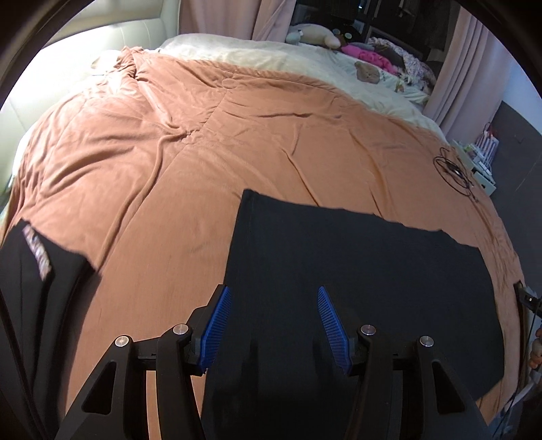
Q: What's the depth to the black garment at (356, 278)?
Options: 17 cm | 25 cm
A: 25 cm
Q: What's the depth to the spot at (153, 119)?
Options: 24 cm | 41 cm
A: 41 cm
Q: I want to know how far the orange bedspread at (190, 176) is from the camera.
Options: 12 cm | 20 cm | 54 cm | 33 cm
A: 33 cm
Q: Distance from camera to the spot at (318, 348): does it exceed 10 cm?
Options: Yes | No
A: Yes
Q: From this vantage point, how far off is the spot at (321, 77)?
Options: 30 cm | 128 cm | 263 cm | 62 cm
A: 62 cm
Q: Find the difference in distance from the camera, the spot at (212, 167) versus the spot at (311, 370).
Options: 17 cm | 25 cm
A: 17 cm
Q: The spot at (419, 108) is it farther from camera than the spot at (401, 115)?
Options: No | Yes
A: Yes
